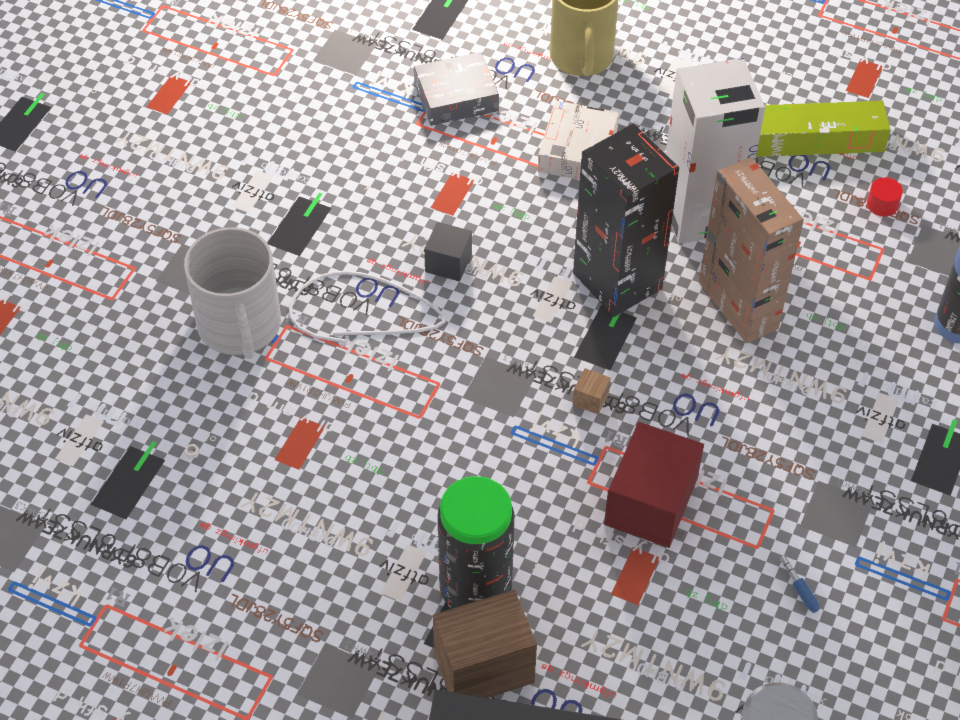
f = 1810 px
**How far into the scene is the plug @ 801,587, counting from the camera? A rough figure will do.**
around 1.7 meters

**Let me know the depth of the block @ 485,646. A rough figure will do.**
around 1.6 meters

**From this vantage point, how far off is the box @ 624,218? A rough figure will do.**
around 1.8 meters

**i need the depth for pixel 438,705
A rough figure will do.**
around 1.6 meters

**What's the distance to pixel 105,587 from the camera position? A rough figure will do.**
around 1.7 meters

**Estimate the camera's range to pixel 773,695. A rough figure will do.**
around 1.3 meters

